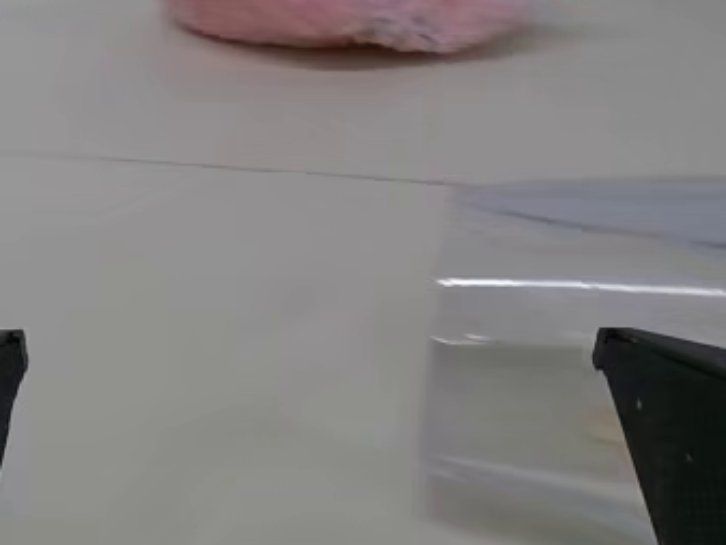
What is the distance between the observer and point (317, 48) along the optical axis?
441 mm

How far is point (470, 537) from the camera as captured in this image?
0.182m

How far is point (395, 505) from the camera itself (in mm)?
190

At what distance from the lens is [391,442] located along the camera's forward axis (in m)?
0.206

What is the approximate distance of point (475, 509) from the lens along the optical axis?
18.9 cm

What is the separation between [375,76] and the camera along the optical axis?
16.15 inches
